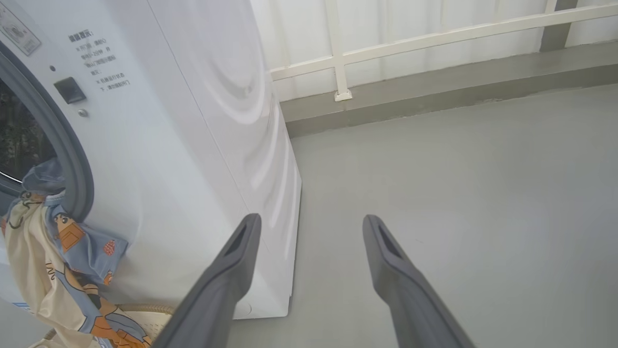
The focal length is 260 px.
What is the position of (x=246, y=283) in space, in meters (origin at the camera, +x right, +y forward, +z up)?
(-0.021, 0.083, -0.036)

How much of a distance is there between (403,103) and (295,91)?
1.612ft

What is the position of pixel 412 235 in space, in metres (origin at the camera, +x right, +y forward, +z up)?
(0.238, 0.590, -0.140)

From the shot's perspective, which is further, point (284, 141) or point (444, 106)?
point (444, 106)

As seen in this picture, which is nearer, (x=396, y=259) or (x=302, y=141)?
(x=396, y=259)

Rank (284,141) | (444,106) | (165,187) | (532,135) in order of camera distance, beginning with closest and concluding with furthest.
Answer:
(165,187) → (284,141) → (532,135) → (444,106)

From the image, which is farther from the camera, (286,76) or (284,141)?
(286,76)

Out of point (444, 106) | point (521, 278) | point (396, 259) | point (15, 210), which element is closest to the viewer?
point (396, 259)

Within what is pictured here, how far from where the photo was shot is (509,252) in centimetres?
50.4

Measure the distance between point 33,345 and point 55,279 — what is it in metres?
0.171

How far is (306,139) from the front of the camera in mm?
1105

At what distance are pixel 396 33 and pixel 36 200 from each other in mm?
1188

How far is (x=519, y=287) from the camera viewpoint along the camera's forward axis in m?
0.444

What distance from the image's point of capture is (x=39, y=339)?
1.748 feet

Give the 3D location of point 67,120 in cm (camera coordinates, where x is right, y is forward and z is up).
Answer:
(-25.3, 26.5, 5.7)

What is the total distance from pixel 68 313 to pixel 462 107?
126.0cm

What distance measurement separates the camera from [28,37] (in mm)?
220

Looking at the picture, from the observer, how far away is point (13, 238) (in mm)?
330

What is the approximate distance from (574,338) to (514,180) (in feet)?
1.307

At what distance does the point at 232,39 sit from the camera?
42.2 centimetres

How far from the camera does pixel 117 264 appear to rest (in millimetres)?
346

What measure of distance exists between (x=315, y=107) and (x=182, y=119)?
3.090 feet

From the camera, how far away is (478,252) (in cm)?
51.8
